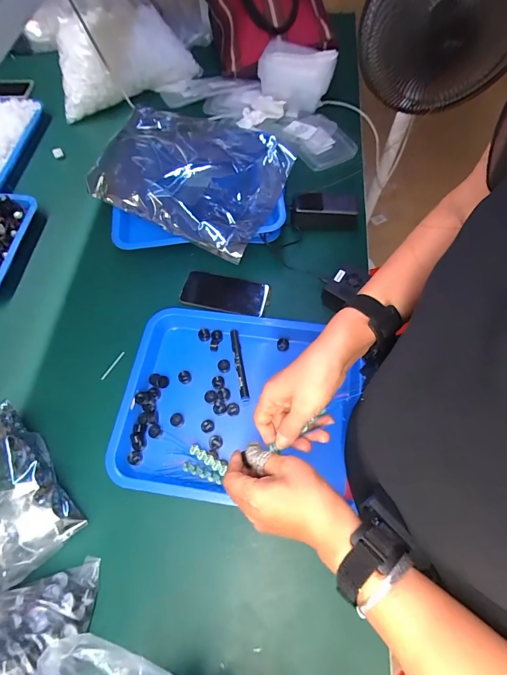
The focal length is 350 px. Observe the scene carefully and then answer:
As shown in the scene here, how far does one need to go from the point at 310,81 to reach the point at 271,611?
3.276 feet

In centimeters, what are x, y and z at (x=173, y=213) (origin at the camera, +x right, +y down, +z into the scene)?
(-15.1, -23.3, 65.7)

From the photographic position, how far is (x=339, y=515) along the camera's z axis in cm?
30.2

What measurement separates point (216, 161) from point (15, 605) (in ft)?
2.414

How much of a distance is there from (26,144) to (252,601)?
95.2 cm

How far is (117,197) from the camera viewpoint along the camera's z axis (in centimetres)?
66.3

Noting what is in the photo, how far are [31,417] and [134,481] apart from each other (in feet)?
0.676

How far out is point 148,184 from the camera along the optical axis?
0.655 m

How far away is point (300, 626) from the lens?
448 mm

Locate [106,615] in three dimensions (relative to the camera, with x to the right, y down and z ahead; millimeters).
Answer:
(-202, 384, 482)

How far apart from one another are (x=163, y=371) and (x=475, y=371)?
48.6 centimetres

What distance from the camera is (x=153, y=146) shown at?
0.682 meters

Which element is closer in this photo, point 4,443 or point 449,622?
point 449,622

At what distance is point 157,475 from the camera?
0.525m

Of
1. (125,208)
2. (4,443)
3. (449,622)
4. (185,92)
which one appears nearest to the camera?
(449,622)

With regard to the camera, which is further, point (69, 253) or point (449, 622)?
point (69, 253)

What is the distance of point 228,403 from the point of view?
569 mm

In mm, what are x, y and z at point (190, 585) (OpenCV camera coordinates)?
(-95, 377, 530)

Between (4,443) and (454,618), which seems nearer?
(454,618)

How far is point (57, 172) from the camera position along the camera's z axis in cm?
78.6

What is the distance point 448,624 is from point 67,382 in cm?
58.6

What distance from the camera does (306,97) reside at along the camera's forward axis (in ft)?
2.693

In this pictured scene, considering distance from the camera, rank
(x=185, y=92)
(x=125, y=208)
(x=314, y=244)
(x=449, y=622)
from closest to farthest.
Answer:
(x=449, y=622) → (x=125, y=208) → (x=314, y=244) → (x=185, y=92)
